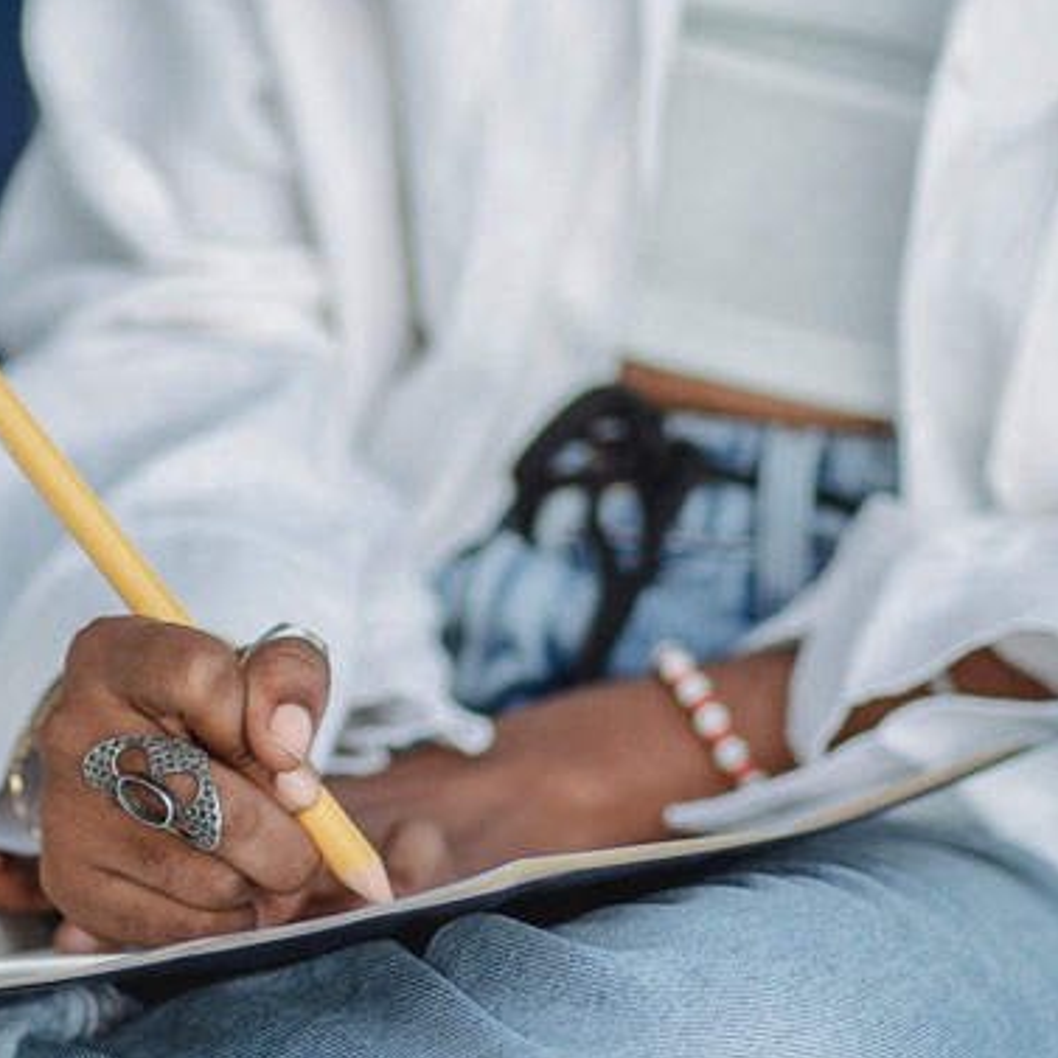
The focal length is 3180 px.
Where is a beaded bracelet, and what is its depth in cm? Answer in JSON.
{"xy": [705, 714], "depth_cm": 93.3}
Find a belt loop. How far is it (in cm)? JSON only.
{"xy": [787, 512], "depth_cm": 98.0}
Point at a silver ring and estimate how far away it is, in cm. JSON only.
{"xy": [152, 787], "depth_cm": 71.6}
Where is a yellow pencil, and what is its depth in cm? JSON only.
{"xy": [99, 531], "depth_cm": 73.6}
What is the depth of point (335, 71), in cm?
104.1
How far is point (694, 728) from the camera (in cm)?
93.6
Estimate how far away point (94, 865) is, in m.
0.75
